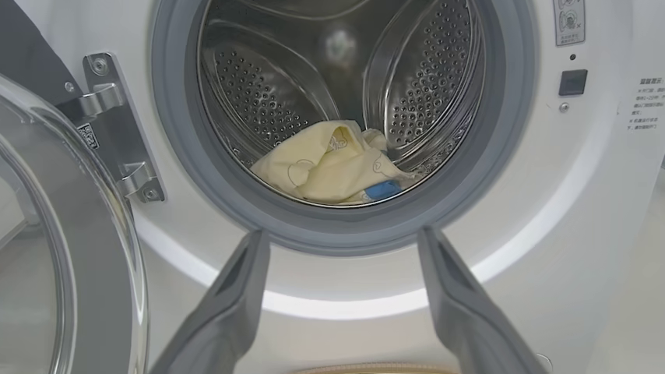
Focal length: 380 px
Question: Next: depth of the clothes seen at 329,167 minus depth of the spot at pixel 212,156.
A. 5.1 cm B. 11.1 cm
Answer: B

Question: Based on this photo, what's the distance between the clothes seen at 329,167 and the spot at pixel 162,15?
A. 54.2 cm B. 25.0 cm
Answer: B

Question: Depth comparison between the spot at pixel 162,15 and the spot at pixel 524,316: which is farther?
A. the spot at pixel 162,15 B. the spot at pixel 524,316
Answer: B

Question: What's the camera depth reading for the spot at pixel 202,276?
A. 143.4 cm B. 94.9 cm C. 62.8 cm D. 41.5 cm
Answer: D

Question: Would the spot at pixel 186,218 be more than 30 cm from the camera in this shot?
A. No B. Yes
Answer: B

Question: How far is it from the spot at pixel 186,218 over to the spot at pixel 577,310?
A. 45.9 cm B. 197.7 cm C. 95.3 cm
Answer: A

